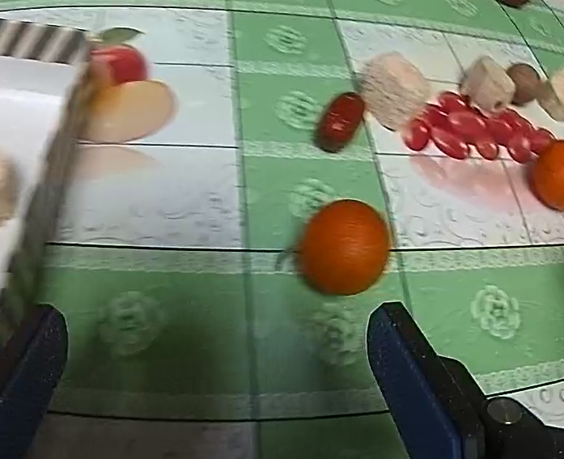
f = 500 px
Looking at pixel (29, 354) and pixel (468, 273), the camera sits closer to pixel (29, 354).
Of pixel (248, 439) and pixel (396, 346), the camera is closer to pixel (396, 346).
Depth-wise, of pixel (299, 426) and pixel (207, 16), the nearer is pixel (299, 426).
The camera is separated from pixel (531, 364) by 17.3 cm.
From pixel (207, 16) to pixel (396, 346) it is 20.4 cm.
The distance from pixel (531, 364) to pixel (468, 273) is 4.6 cm.
